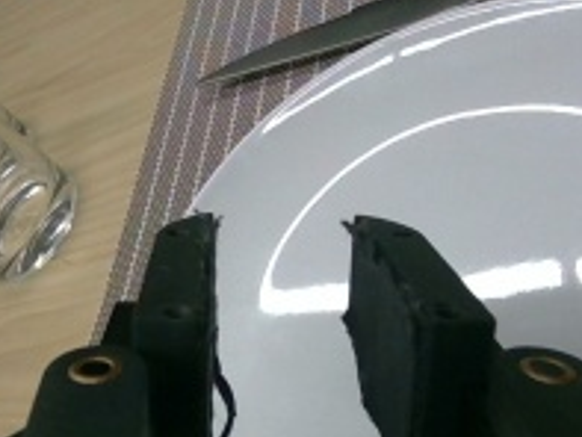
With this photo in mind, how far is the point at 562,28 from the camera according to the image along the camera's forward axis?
0.613 ft

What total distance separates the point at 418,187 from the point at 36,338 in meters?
0.174

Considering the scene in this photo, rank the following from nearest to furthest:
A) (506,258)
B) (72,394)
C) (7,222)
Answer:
(72,394) → (506,258) → (7,222)

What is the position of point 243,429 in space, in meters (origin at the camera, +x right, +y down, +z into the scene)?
(-0.014, 0.062, 0.187)

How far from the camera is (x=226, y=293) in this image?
0.212m

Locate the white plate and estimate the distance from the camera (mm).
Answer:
(577, 166), 174 mm

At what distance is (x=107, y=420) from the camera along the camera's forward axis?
60 mm

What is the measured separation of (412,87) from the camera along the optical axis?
0.210m

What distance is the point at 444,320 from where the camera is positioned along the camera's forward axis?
0.073 m

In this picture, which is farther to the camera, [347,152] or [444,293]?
[347,152]

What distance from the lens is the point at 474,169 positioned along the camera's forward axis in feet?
0.621

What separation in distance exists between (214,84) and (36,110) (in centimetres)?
14.9

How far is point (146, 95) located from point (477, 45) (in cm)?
17.5

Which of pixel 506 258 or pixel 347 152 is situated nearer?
pixel 506 258

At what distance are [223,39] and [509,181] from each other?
0.564 feet

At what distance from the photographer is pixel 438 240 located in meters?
0.185

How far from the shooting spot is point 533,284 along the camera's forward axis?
0.542 ft

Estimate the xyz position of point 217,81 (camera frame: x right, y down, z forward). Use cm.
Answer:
(-3.3, -6.0, 28.1)
